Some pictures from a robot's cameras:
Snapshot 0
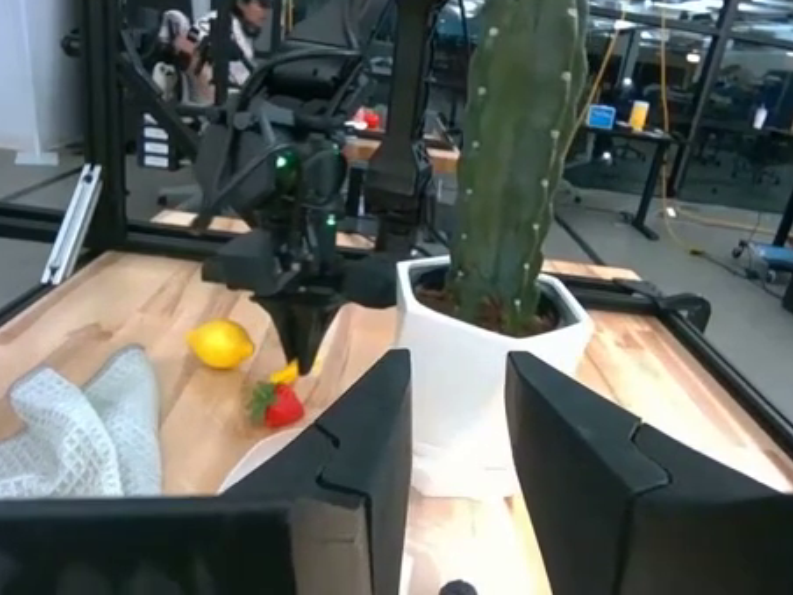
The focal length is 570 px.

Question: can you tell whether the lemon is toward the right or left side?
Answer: left

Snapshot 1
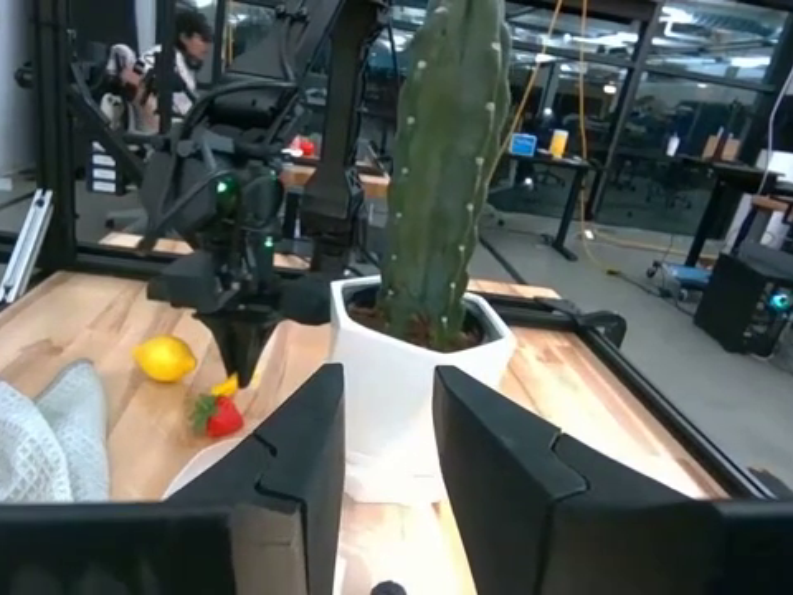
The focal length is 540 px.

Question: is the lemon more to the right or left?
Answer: left

